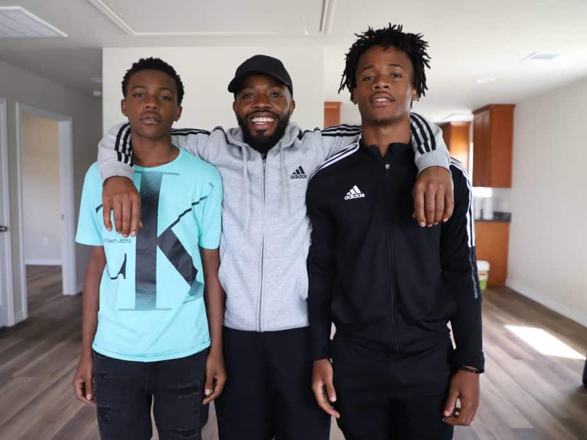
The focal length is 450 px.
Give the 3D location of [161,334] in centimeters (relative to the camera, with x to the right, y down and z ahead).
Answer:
(-38, 33, 132)

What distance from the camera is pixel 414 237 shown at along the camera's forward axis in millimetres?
1277

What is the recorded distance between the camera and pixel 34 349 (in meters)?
3.80

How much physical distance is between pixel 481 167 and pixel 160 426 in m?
6.47

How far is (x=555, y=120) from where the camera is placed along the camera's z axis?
535 cm

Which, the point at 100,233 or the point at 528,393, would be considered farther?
the point at 528,393

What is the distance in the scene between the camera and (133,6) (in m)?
2.91

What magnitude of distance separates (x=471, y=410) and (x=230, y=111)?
3139 mm

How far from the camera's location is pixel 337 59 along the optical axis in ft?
13.4

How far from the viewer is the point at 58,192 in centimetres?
731

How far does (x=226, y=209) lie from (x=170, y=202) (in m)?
0.19

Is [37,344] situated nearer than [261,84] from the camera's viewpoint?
No

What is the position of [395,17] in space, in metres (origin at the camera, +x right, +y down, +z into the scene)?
(0.69, -1.37, 3.08)

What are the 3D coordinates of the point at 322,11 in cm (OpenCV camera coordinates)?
(19, -137, 299)

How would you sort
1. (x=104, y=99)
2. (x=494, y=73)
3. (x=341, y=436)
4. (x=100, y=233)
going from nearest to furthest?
(x=100, y=233) < (x=341, y=436) < (x=104, y=99) < (x=494, y=73)

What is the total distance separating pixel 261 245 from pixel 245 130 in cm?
39

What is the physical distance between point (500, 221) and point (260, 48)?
176 inches

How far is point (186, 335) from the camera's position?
1.34m

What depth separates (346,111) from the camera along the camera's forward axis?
23.1ft

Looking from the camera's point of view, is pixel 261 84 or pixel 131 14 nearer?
pixel 261 84

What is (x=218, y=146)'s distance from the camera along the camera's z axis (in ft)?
5.06

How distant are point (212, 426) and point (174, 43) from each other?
9.42ft

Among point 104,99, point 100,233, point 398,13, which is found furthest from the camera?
point 104,99
